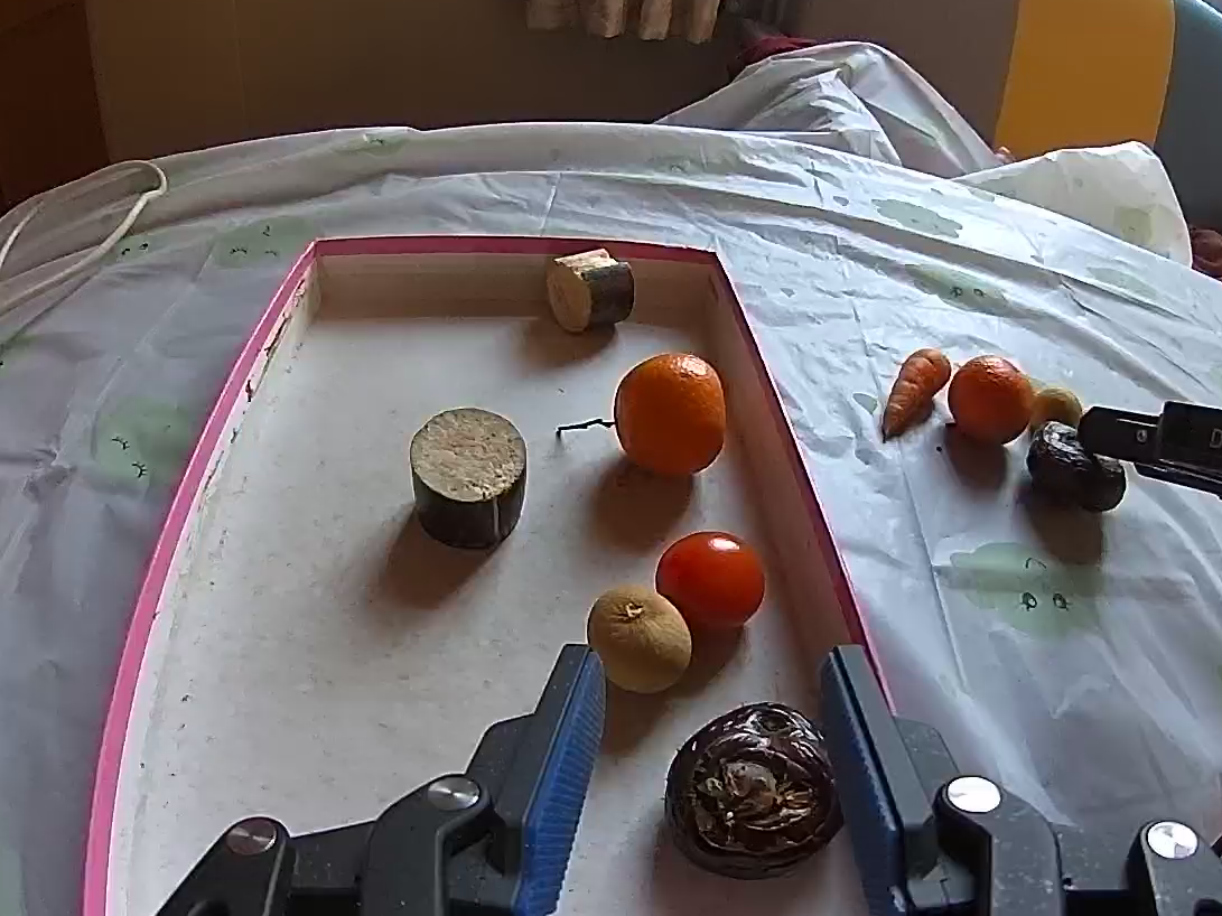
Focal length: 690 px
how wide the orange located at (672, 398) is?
To grasp the orange located at (672, 398), the gripper must open about 3.5 centimetres.
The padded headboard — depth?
The z-distance from the camera to the padded headboard is 88.6 centimetres.
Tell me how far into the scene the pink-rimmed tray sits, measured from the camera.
Looking through the camera, the pink-rimmed tray is about 16.1 centimetres away.
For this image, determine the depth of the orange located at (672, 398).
The orange located at (672, 398) lies at roughly 21.0 centimetres from the camera.
